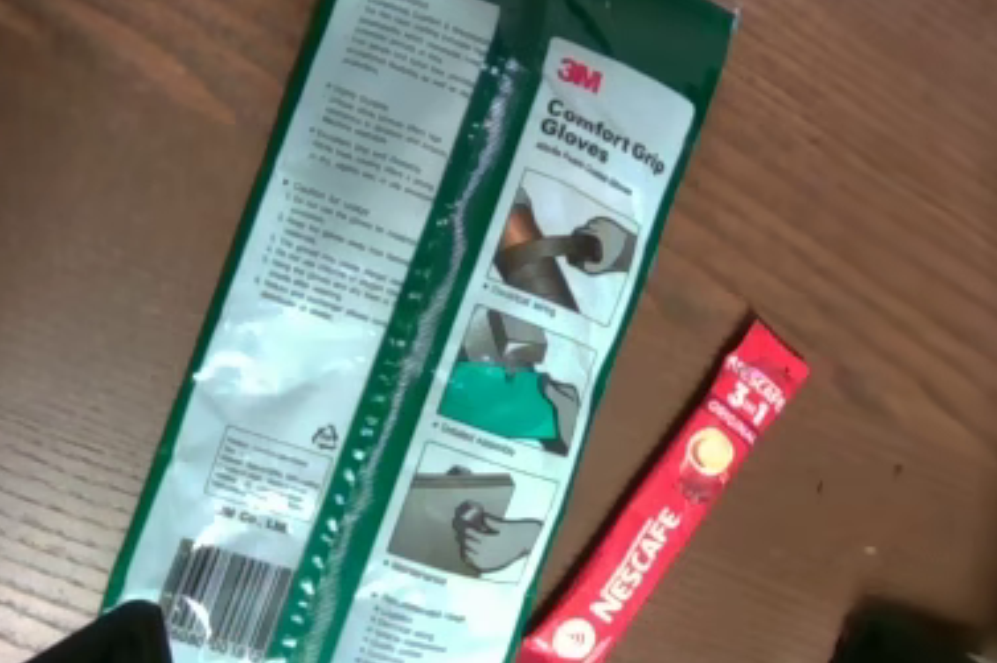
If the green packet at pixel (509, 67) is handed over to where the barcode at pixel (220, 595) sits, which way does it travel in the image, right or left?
left
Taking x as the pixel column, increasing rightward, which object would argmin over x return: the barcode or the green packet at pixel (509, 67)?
the barcode
